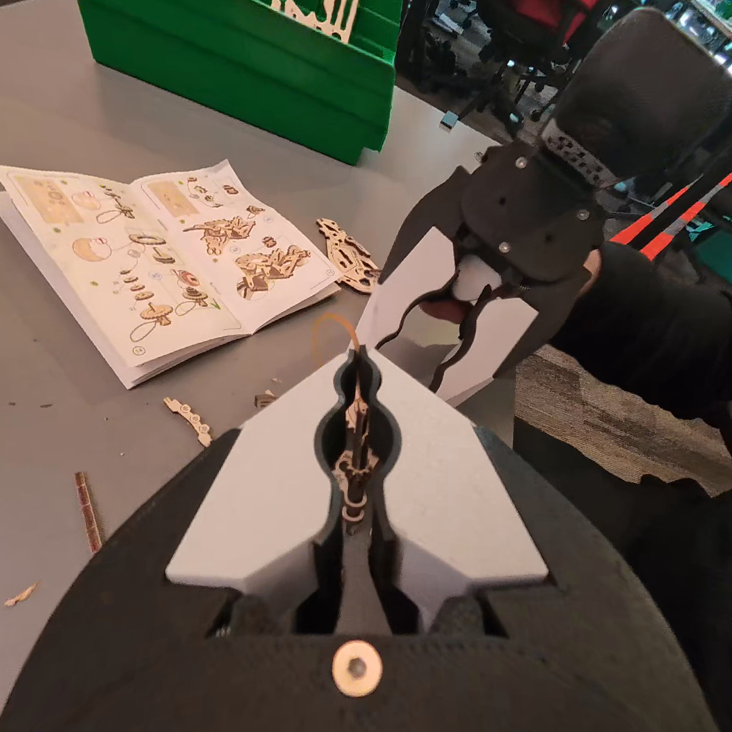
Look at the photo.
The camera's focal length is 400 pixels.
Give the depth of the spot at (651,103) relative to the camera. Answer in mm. 128 millimeters
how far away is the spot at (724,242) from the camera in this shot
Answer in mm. 2514 millimeters
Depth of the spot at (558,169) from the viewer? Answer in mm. 209 millimeters
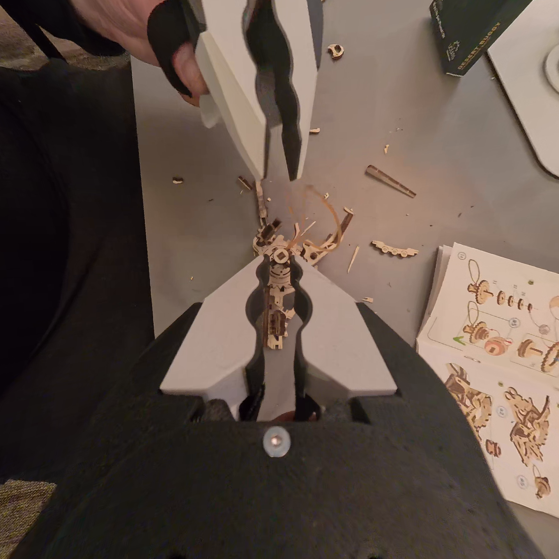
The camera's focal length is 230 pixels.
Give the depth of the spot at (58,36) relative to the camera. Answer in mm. 176 millimeters
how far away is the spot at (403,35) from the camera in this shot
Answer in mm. 267 millimeters
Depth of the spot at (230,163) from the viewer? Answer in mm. 238 millimeters
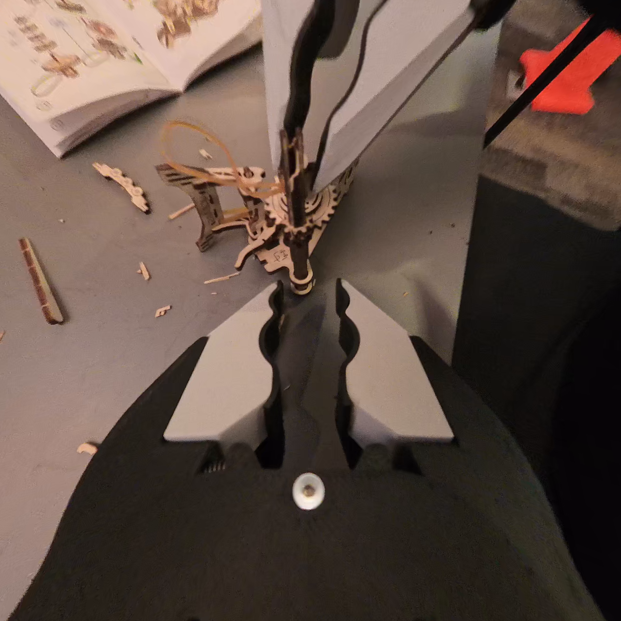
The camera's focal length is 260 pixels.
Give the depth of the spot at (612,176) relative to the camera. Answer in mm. 1166 millimeters
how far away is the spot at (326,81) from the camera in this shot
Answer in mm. 196 millimeters
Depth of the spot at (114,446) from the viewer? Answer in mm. 60 millimeters
